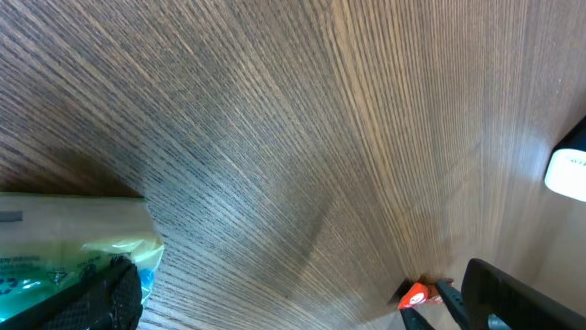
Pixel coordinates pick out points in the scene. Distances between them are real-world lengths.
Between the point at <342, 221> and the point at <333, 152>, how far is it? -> 5.2cm.
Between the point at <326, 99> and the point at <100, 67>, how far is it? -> 8.4cm.
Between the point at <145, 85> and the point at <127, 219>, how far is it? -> 4.0cm.
